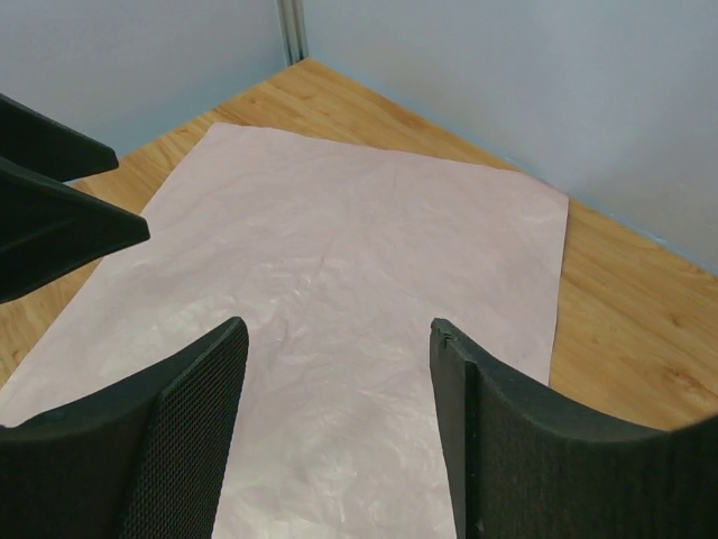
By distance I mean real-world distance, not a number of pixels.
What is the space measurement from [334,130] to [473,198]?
0.797ft

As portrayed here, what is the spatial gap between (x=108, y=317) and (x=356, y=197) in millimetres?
334

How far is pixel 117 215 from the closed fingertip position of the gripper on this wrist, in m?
0.15

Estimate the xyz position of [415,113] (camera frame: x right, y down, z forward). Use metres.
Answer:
(0.088, -0.243, 0.752)

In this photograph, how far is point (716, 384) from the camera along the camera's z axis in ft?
1.54

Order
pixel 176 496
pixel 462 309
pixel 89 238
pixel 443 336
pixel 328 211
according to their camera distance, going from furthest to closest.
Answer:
pixel 328 211
pixel 462 309
pixel 89 238
pixel 443 336
pixel 176 496

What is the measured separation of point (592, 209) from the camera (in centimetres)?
61.6

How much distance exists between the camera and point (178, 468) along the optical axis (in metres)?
0.09

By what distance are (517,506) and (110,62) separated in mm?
781

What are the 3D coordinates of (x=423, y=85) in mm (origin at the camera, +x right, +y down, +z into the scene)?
(96, -273, 714)

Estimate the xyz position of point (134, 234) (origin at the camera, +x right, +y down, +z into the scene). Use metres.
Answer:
(-0.116, -0.018, 0.247)

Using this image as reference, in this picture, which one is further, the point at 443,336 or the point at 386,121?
the point at 386,121

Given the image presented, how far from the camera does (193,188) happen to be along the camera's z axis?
66.9 cm

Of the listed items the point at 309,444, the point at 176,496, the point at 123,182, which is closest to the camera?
the point at 176,496

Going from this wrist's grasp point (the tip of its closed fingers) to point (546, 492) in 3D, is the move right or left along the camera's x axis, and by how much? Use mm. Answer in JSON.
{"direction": "right", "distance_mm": 30}

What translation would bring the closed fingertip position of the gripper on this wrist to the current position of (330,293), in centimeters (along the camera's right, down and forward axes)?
(-2.7, 0.9, 40.3)

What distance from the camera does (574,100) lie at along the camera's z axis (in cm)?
55.3

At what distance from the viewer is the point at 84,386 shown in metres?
0.49

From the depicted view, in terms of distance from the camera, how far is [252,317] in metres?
0.54

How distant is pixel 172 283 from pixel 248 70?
0.46 metres

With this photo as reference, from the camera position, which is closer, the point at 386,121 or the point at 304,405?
the point at 304,405

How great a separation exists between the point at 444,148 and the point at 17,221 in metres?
0.58

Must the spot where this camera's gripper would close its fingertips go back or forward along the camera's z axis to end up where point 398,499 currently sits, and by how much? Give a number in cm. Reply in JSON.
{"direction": "forward", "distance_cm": 26.9}

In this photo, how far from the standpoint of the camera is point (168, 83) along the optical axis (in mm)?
750

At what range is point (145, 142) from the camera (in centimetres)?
77.5

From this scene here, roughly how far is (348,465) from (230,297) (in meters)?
0.23

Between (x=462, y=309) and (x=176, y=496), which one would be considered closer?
(x=176, y=496)
